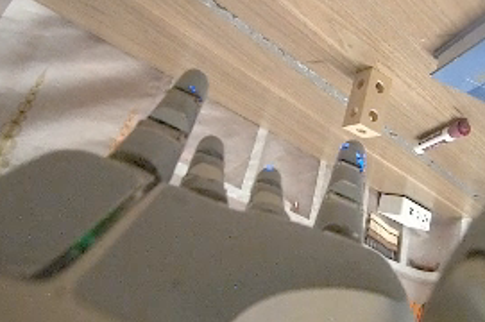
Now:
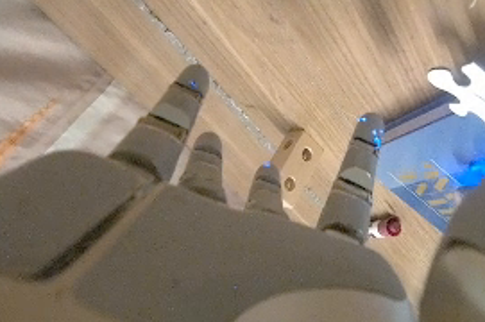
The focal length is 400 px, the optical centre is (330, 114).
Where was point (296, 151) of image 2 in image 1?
[370, 87]
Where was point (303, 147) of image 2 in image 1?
[375, 82]
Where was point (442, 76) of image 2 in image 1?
out of view
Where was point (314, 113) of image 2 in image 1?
[382, 49]
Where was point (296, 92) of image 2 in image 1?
[364, 35]
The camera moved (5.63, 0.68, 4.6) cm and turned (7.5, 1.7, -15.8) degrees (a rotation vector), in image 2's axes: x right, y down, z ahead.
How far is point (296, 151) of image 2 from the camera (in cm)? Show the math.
Match in image 1: (370, 87)
Lens distortion: small
Corrected for the turn = (370, 87) rotated by (-7.5, -1.7, 15.8) degrees = (357, 149)
Disparity in x = 357 - 296 = 61 px
Pixels from centre = 357 - 330 = 27 px
Depth = (focal length · move right - pixels from centre · move ahead) / disparity = (400 · 5.63 - 27 · 4.6) / 61 = (2252 - 124.2) / 61 = 2127.8 / 61 = 34.9 cm
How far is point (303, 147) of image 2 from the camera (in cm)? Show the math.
Match in image 1: (375, 82)
Lens distortion: small
Corrected for the turn = (375, 82) rotated by (-7.5, -1.7, 15.8) degrees = (363, 146)
Disparity in x = 363 - 303 = 60 px
Pixels from centre = 363 - 330 = 33 px
Depth = (focal length · move right - pixels from centre · move ahead) / disparity = (400 · 5.63 - 33 · 4.6) / 60 = (2252 - 151.8) / 60 = 2100.2 / 60 = 35.0 cm
